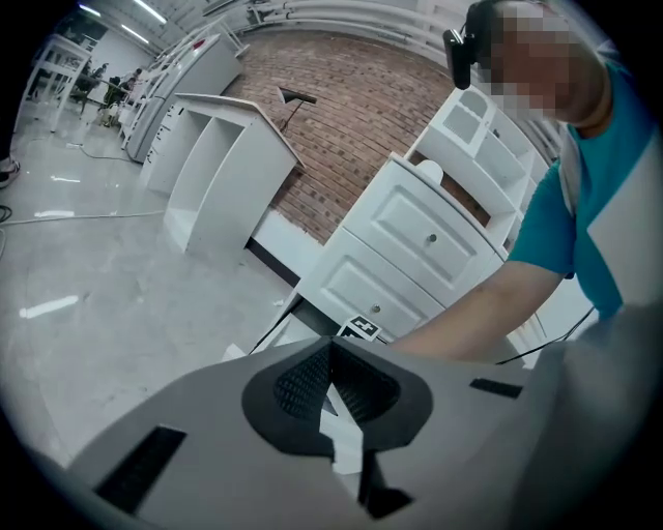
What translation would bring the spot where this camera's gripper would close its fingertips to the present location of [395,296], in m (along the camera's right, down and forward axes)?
(0.163, 0.033, 0.277)

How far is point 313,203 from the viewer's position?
1.051 metres

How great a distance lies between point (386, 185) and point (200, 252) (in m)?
0.910

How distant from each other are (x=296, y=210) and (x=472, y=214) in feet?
4.170

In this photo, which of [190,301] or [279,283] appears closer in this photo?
[190,301]

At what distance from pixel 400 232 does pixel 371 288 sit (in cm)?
16.0

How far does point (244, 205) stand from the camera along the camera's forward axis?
79.3cm

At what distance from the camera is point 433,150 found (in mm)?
727

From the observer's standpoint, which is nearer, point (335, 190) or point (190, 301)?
point (190, 301)

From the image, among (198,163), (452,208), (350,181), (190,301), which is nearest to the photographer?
(452,208)

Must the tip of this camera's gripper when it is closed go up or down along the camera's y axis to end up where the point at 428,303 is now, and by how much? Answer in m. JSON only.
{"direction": "down", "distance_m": 0.055}

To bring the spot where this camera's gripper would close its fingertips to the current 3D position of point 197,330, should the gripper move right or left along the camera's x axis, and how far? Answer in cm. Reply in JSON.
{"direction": "left", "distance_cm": 46.9}

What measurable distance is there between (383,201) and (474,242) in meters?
0.275

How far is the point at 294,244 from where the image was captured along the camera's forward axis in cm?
108.2

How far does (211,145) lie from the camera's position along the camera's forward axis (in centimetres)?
59.9

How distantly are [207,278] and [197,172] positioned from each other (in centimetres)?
60.0

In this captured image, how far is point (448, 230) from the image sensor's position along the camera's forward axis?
34.1 centimetres

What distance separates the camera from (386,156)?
0.923m

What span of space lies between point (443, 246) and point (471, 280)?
0.133 meters

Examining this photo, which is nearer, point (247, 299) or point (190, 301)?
point (190, 301)

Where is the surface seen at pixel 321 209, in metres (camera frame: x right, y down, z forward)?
(-0.056, -0.373, 1.049)

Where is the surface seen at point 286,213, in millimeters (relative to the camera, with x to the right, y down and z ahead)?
(-315, -363, 1091)

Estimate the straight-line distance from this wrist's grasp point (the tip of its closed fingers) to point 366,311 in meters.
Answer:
0.318

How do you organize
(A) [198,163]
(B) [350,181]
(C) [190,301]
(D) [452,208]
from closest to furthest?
(D) [452,208]
(C) [190,301]
(A) [198,163]
(B) [350,181]

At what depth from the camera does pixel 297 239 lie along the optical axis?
1.082 m

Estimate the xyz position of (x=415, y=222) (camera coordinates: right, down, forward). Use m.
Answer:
(0.214, -0.104, 0.355)

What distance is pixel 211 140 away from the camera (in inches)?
22.60
